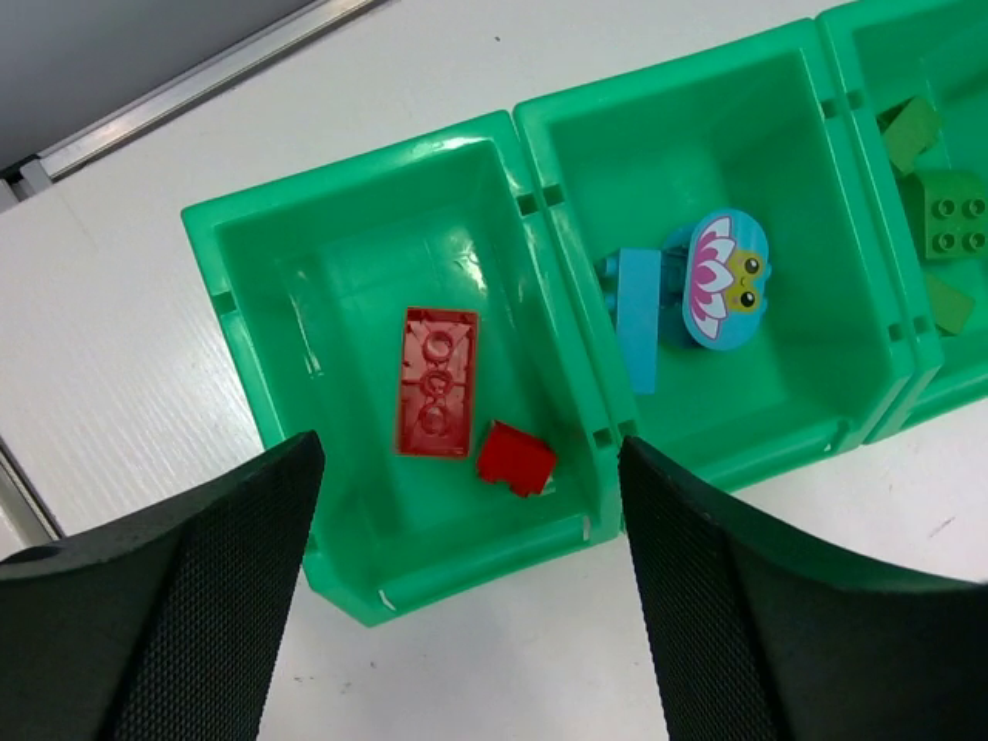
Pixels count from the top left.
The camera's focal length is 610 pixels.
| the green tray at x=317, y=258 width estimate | 116 mm |
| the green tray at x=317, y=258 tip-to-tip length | 172 mm |
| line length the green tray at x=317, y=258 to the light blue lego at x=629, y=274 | 142 mm |
